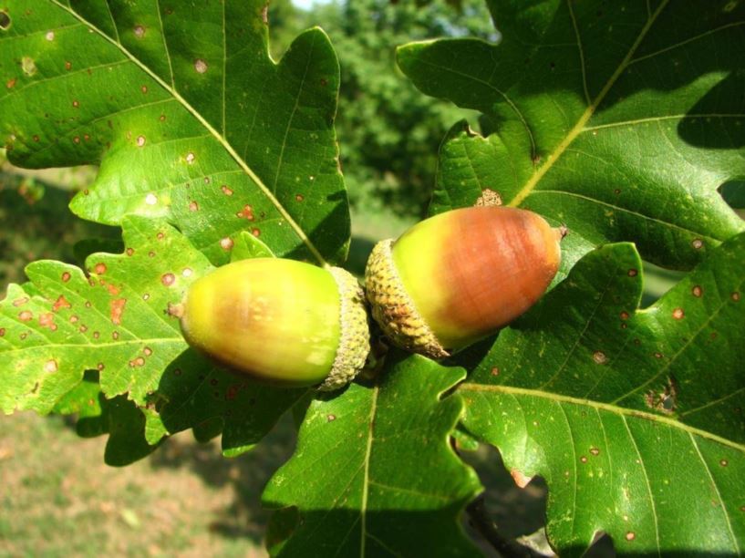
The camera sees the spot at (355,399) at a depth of 146 mm.
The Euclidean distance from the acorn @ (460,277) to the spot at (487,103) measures 29 mm.
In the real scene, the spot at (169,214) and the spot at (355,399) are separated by 41 mm, point to point.
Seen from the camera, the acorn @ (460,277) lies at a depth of 135 mm.
